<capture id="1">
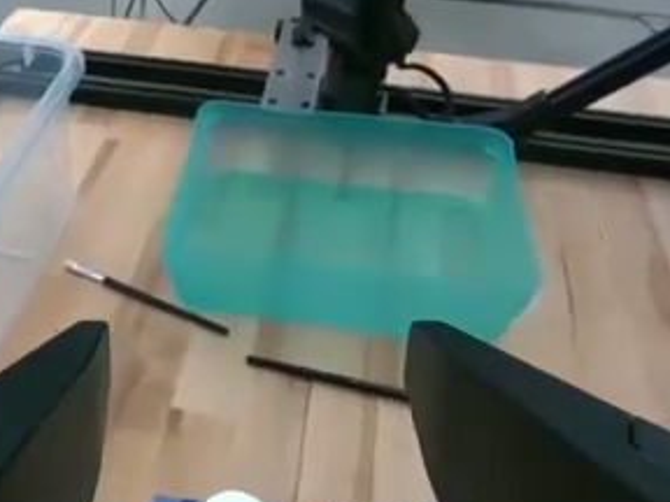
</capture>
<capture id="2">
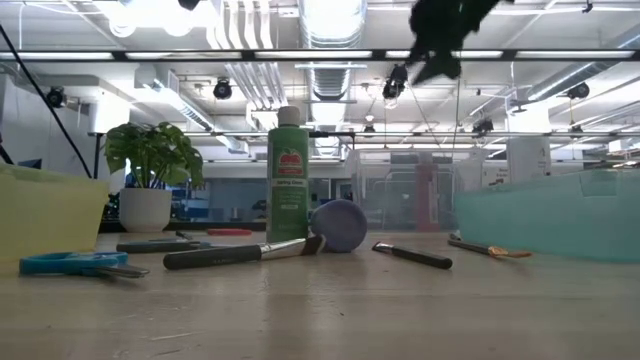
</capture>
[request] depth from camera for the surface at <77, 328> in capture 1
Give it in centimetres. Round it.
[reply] 10 centimetres
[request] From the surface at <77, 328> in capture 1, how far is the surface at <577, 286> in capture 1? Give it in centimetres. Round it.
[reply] 56 centimetres
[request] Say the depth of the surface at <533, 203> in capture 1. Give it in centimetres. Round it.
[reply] 69 centimetres
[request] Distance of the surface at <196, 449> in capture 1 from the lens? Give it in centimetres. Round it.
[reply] 46 centimetres
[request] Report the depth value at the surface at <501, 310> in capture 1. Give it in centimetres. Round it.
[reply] 53 centimetres
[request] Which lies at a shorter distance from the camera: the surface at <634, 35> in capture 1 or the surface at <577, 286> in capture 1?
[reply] the surface at <577, 286> in capture 1
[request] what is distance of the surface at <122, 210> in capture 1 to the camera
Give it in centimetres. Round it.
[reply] 61 centimetres
